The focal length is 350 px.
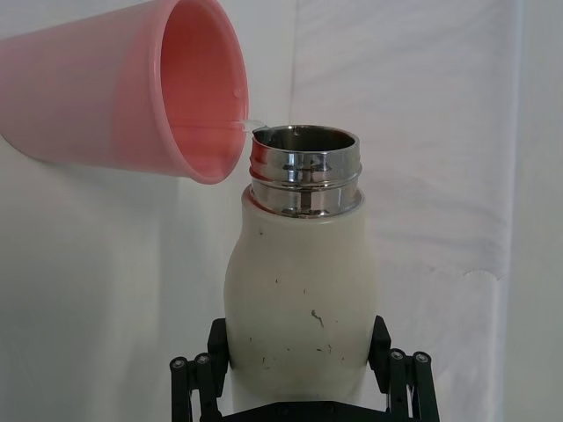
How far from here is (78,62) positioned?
109 millimetres

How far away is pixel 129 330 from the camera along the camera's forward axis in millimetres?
211

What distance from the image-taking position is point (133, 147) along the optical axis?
11.3 centimetres

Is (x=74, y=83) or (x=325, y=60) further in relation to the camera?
(x=325, y=60)

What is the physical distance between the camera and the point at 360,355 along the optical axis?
14.4cm

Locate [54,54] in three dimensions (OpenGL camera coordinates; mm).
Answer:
(-76, 54, -114)

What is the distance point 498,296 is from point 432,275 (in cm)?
8.0

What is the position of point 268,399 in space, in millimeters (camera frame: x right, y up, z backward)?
(-7, -77, -146)

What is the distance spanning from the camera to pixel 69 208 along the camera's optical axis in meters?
0.166

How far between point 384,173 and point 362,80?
0.136 m

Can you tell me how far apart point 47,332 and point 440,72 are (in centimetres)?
49.6

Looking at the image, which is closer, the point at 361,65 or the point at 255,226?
the point at 255,226

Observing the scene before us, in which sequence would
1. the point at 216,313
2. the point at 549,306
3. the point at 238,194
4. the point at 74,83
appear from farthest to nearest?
the point at 549,306, the point at 238,194, the point at 216,313, the point at 74,83

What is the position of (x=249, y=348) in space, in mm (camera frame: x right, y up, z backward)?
(-14, -54, -140)

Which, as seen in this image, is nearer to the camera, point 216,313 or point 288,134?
point 288,134

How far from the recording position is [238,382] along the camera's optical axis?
0.153 metres

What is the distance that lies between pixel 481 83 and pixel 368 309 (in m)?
0.424

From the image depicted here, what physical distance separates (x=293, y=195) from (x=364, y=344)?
0.239 ft

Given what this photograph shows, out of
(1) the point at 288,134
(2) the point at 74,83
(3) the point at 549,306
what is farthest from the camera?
(3) the point at 549,306

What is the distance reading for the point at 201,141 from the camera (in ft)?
0.512

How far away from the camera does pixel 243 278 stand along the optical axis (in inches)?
5.27

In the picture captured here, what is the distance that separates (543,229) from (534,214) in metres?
0.022

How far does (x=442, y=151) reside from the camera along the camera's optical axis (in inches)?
17.68
